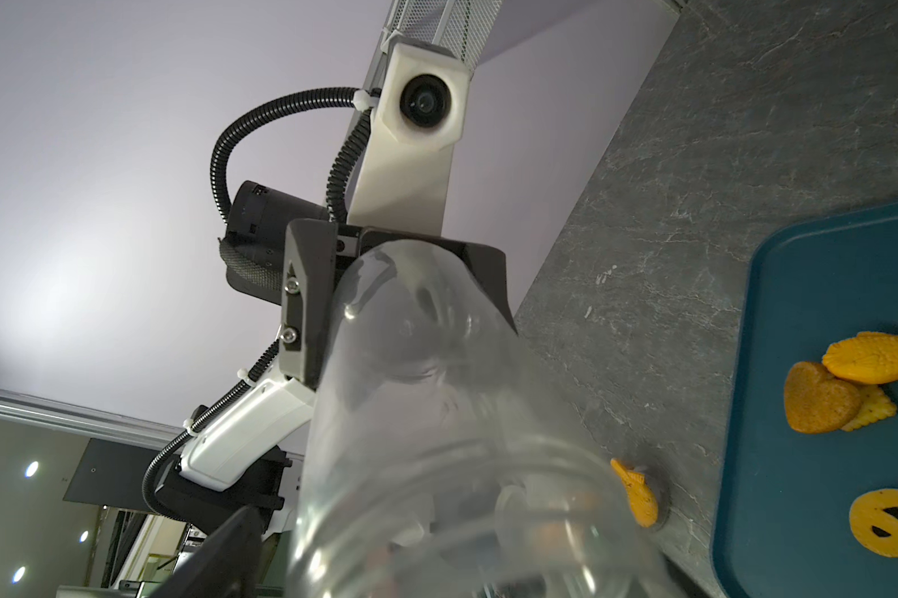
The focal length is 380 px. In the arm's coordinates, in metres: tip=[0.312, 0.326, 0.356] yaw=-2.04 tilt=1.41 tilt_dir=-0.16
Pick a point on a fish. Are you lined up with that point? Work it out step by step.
Fish: at (869, 358)
Going straight down, the gripper lands: right of the image
Gap right in the image ≈ 0.047 m, after correcting for the viewing angle (in raw pixels, the point is left of the landing spot)
Gap up in the image ≈ 0.133 m
Image right, in the arm's axes = (cos(yaw), sin(yaw)) = (cos(-2.04), sin(-2.04)) = (-0.452, -0.892)
Image up, in the arm's axes = (-sin(yaw), cos(yaw)) = (0.892, -0.452)
Move = gap right × image right + gap up × image up = 0.047 × (-0.452, -0.892) + 0.133 × (0.892, -0.452) = (0.097, -0.102) m
New position = tip + move = (0.312, 0.326) + (0.097, -0.102) = (0.409, 0.224) m
Length of the move = √(0.097² + (-0.102)²) = 0.141 m
Lined up (within 0.02 m)? 0.141 ≥ 0.02, so no
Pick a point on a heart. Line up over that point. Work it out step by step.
Heart: at (824, 401)
Going straight down, the gripper lands: right of the image
Gap right in the image ≈ 0.013 m, after correcting for the viewing angle (in raw pixels, the point is left of the landing spot)
Gap up in the image ≈ 0.121 m
Image right, in the arm's axes = (cos(yaw), sin(yaw)) = (cos(-2.04), sin(-2.04)) = (-0.452, -0.892)
Image up, in the arm's axes = (-sin(yaw), cos(yaw)) = (0.892, -0.452)
Move = gap right × image right + gap up × image up = 0.013 × (-0.452, -0.892) + 0.121 × (0.892, -0.452) = (0.102, -0.066) m
New position = tip + move = (0.312, 0.326) + (0.102, -0.066) = (0.414, 0.260) m
Length of the move = √(0.102² + (-0.066)²) = 0.121 m
Lined up before the move (within 0.02 m)? 0.121 ≥ 0.02, so no
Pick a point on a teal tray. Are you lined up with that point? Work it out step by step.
Teal tray: at (846, 274)
Going straight down, the gripper lands: right of the image
Gap right in the image ≈ 0.071 m, after correcting for the viewing angle (in raw pixels, the point is left of the landing spot)
Gap up in the image ≈ 0.204 m
Image right, in the arm's axes = (cos(yaw), sin(yaw)) = (cos(-2.04), sin(-2.04)) = (-0.452, -0.892)
Image up, in the arm's axes = (-sin(yaw), cos(yaw)) = (0.892, -0.452)
Move = gap right × image right + gap up × image up = 0.071 × (-0.452, -0.892) + 0.204 × (0.892, -0.452) = (0.150, -0.156) m
New position = tip + move = (0.312, 0.326) + (0.150, -0.156) = (0.462, 0.170) m
Length of the move = √(0.150² + (-0.156)²) = 0.216 m
Lined up (within 0.02 m)? 0.216 ≥ 0.02, so no
